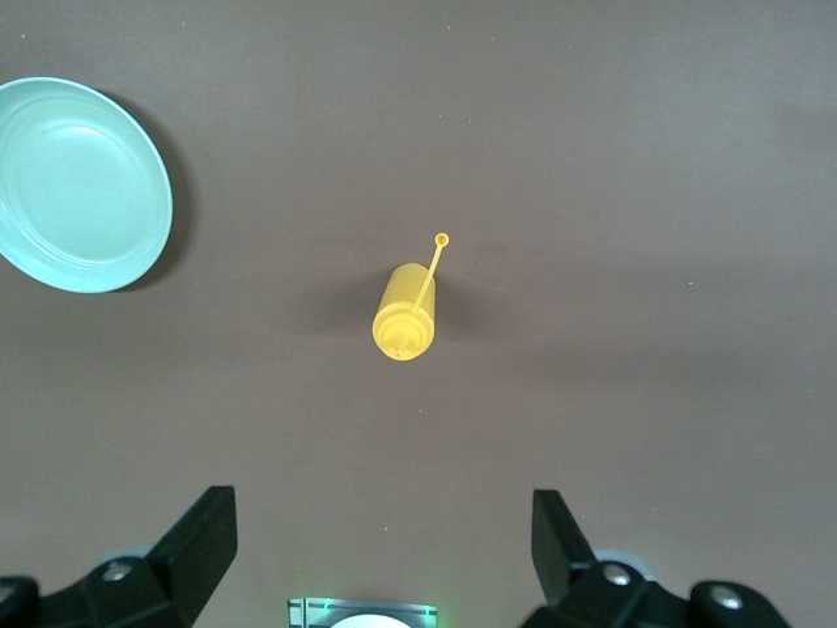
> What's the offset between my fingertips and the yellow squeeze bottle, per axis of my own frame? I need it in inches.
right 0.1, up 1.3, forward 8.2
